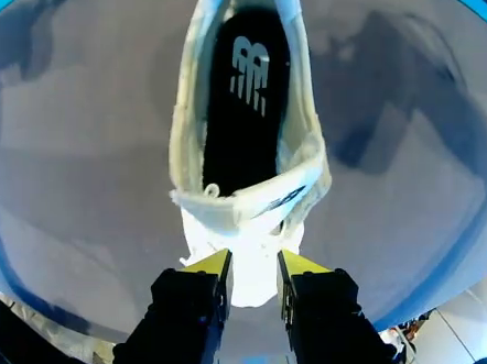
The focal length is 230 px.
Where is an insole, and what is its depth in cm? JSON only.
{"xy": [249, 78], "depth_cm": 16.1}
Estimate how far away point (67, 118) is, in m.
0.189
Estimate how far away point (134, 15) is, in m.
0.169
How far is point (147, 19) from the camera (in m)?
0.172
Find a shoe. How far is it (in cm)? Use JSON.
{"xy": [227, 86], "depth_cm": 16.6}
